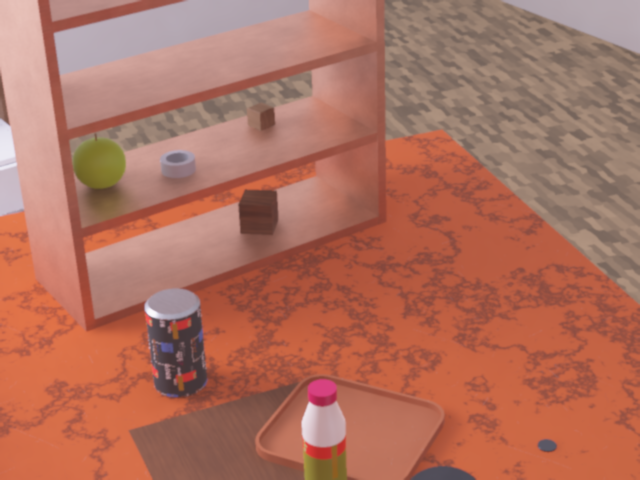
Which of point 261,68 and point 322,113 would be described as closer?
point 261,68

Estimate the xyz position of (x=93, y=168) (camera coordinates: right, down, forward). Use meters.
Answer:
(-0.298, -0.094, 1.701)

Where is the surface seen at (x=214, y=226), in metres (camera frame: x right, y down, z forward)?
(-0.157, -0.020, 1.925)

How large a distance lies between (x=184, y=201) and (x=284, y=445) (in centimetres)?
39.6

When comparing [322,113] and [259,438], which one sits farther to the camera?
[322,113]

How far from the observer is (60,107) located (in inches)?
61.42

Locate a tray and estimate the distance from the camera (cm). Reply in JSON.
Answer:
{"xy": [371, 427], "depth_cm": 151.2}

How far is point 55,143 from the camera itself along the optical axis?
5.209 feet

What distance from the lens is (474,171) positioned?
2.085 m

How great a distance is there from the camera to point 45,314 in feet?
5.760

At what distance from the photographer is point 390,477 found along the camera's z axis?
143.3cm

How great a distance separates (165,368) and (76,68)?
3034mm

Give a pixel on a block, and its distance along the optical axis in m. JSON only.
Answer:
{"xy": [261, 116], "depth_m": 1.874}

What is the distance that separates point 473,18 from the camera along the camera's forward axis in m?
4.833

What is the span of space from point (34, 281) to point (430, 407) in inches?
24.73

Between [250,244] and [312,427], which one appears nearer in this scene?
[312,427]

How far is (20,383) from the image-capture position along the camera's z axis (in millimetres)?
1618

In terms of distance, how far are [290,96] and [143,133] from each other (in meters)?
0.522

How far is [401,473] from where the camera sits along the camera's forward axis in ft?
4.720
